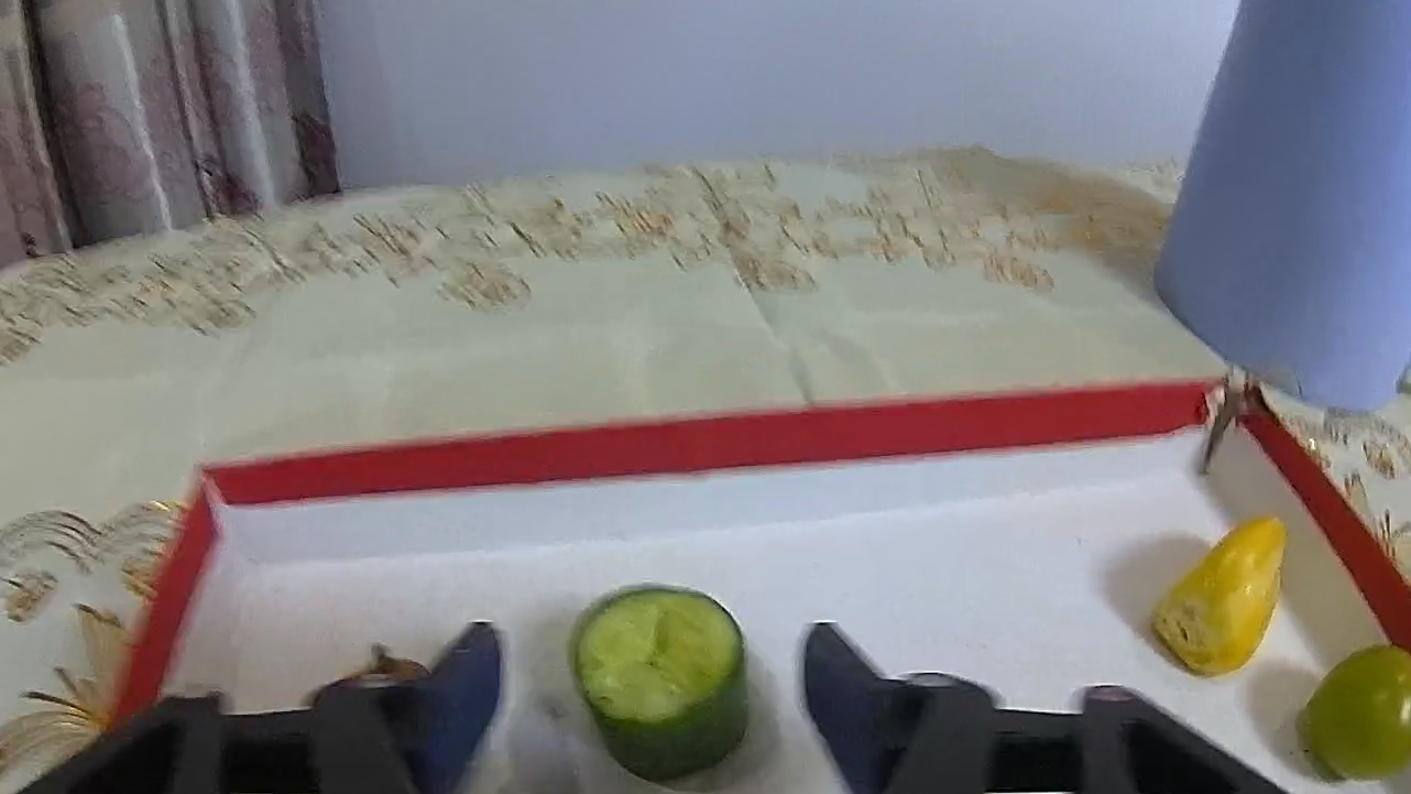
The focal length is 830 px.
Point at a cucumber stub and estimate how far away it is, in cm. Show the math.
Pixel: (657, 656)
Endpoints: (587, 705), (745, 653)
Apparent size = √((745 - 587)² + (705 - 653)²) = 166 px
Real size ≈ 3.1 cm
Depth = focal length · real size / apparent size = 830 · 3.1 / 166 = 15.5 cm
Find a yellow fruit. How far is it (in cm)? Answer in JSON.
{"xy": [1213, 617], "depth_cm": 17.1}
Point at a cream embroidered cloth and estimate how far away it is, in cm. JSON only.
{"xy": [69, 383], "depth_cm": 28.6}
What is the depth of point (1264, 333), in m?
0.292
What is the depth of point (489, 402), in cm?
27.5
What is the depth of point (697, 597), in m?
0.162
